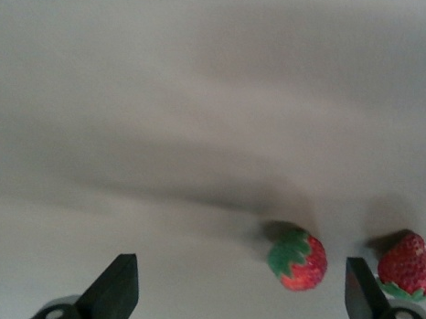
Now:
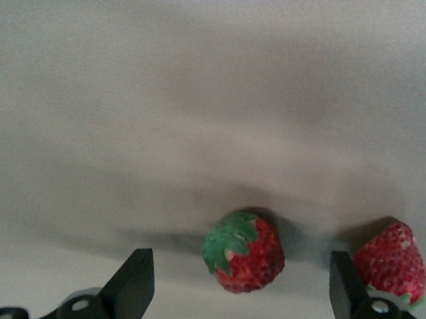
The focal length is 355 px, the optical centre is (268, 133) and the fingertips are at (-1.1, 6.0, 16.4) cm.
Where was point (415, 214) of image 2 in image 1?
out of view
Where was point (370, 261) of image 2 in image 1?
[393, 265]
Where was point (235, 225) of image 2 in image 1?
[293, 243]
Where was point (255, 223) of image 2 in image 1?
[308, 241]
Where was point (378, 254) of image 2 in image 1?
[398, 259]
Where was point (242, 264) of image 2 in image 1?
[301, 271]
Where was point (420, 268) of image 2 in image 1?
out of view
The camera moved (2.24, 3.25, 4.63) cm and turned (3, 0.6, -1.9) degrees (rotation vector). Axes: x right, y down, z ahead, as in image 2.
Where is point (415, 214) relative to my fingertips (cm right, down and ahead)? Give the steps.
In image 1: out of view, so can't triangulate
Depth by eye ≈ 16.0 cm
Right of the camera = (x - centre x) · depth / focal length = (415 - 268) · 16.0 / 355 = 6.6 cm
Down from the camera = (y - centre y) · depth / focal length = (214 - 133) · 16.0 / 355 = 3.7 cm
From the fingertips = (right, down, depth) - fingertips = (6.6, 3.7, 16.0) - (-1.1, 6.0, 16.4) = (7.7, -2.3, -0.4) cm
Is that point where the fingertips would close? no
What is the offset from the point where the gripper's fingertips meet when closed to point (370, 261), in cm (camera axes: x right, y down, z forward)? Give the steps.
In image 1: (393, 265)
Lens distortion: small
Corrected for the turn = (393, 265) rotated by (-3, -0.6, 1.9) degrees = (387, 290)
Disparity in y = 290 - 261 = 29 px
Pixels from centre = 290 - 133 = 157 px
Depth = (focal length · move down - pixels from centre · move ahead) / disparity = (355 · 3.25 - 157 · 4.63) / 29 = (1153.75 - 726.91) / 29 = 426.84 / 29 = 14.7 cm
Right of the camera = (x - centre x) · depth / focal length = (370 - 268) · 14.7 / 355 = 4.2 cm
Down from the camera = (y - centre y) · depth / focal length = (261 - 133) · 14.7 / 355 = 5.3 cm
From the fingertips = (right, down, depth) - fingertips = (4.2, 5.3, 14.7) - (-1.1, 6.0, 16.4) = (5.3, -0.7, -1.7) cm
Is that point where the fingertips would close? no
